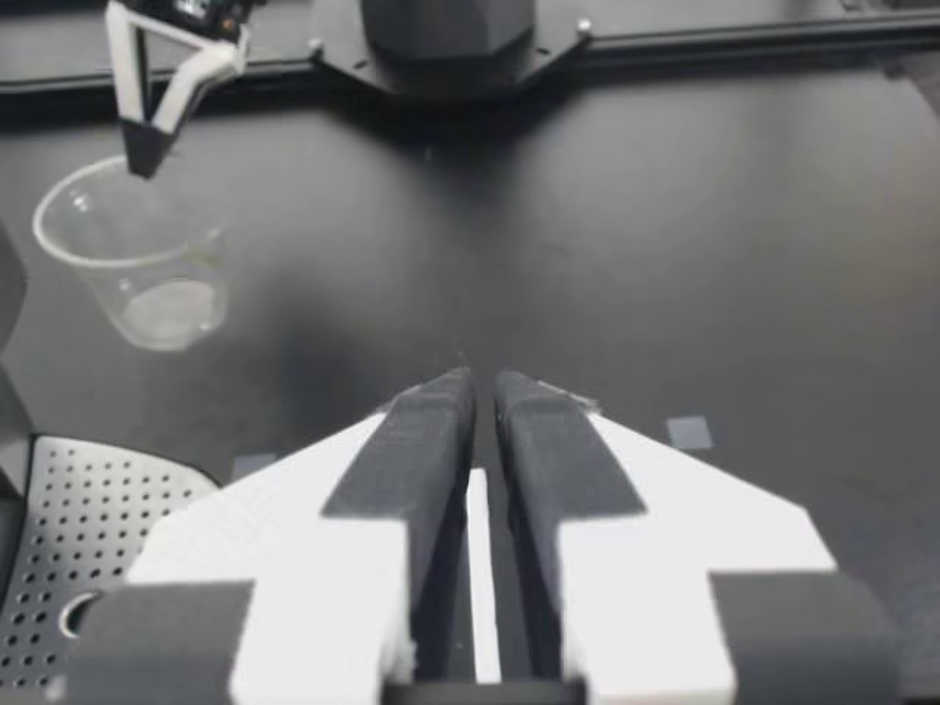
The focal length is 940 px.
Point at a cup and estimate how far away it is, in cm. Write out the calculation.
Position in the image: (141, 241)
Edge pixels: (81, 169), (221, 322)
Size in the image = √((221 - 81)² + (322 - 169)²) = 207 px
Actual size ≈ 10.2 cm
Depth = focal length × actual size / size in the image = 940 × 10.2 / 207 = 46.3 cm
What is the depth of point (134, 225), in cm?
49.7
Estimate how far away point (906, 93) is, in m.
0.621
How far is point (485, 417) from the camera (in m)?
0.457
